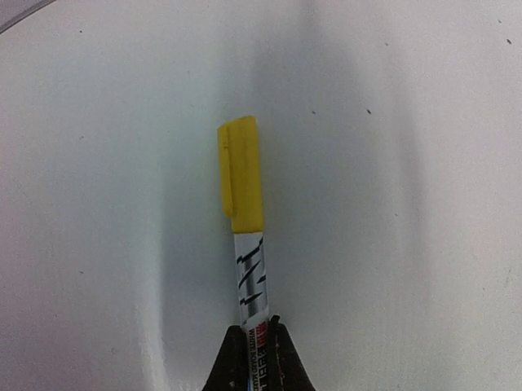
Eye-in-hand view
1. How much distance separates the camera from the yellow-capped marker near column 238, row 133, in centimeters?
About 9.1 cm.
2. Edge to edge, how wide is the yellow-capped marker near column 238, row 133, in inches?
About 0.5 in.
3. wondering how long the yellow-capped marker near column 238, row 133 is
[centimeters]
About 3.7 cm.
